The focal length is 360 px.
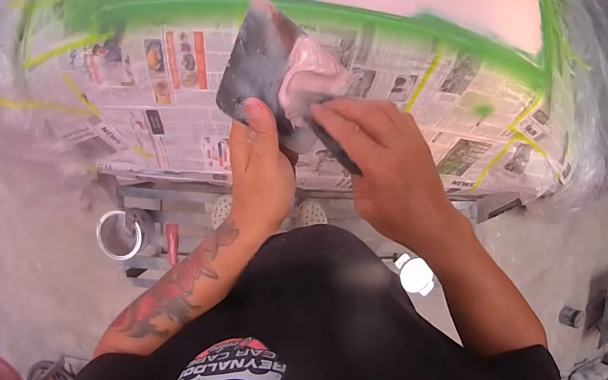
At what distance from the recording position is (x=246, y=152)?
0.905 feet

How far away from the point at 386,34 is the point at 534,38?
581 millimetres

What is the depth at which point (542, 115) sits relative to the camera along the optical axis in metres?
1.006

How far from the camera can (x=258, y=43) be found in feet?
0.844

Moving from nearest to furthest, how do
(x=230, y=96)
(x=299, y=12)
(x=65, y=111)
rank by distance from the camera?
(x=230, y=96) → (x=299, y=12) → (x=65, y=111)

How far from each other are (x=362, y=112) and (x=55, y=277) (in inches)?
100.77

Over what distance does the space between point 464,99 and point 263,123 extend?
89.0 centimetres

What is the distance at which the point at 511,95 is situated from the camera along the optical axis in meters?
0.919

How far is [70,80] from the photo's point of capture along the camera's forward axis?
0.802m

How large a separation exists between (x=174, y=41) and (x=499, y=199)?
1.548 m

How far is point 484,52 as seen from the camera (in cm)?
82.4

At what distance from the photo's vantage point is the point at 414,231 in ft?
0.893

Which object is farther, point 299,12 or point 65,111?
point 65,111

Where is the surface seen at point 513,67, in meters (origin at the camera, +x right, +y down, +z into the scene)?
(0.623, -0.352, 0.880)

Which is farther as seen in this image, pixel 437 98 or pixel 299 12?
pixel 437 98

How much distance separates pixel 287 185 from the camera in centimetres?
28.6

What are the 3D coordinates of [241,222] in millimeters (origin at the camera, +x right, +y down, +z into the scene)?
(-53, 27, 299)

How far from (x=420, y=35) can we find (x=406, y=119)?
61.6cm

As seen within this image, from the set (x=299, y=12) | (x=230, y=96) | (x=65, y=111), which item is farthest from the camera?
(x=65, y=111)

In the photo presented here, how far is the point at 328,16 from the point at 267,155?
601 mm

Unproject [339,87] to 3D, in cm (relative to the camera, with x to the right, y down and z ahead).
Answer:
(3.4, -9.9, 33.3)

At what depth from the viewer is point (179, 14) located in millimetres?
701
